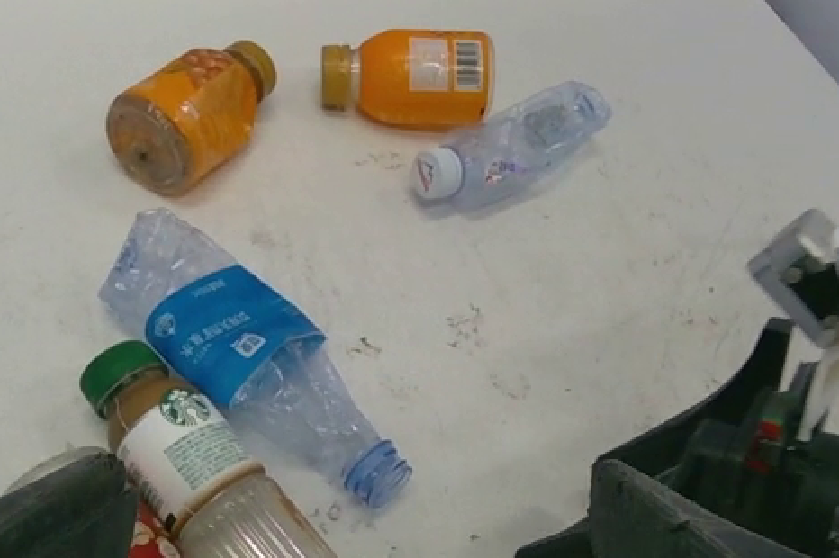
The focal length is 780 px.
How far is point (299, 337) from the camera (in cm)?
40.9
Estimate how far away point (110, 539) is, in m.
0.137
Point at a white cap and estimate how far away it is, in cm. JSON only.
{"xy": [436, 162], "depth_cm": 49.7}
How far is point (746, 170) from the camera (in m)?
0.644
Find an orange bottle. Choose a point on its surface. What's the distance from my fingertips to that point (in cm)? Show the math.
Where the fingertips would meet: at (355, 472), depth ≈ 14.9 cm
Orange bottle: at (182, 114), depth ≈ 43.8 cm
Ahead = object depth - fingertip depth = 43.8 - 14.9 = 28.9 cm
Right of the fingertips ≈ -10.8 cm
Down from the fingertips ≈ -16.9 cm
Total distance = sqrt(ahead^2 + right^2 + down^2) = sqrt(28.9^2 + (-10.8)^2 + (-16.9)^2) = 35.2 cm
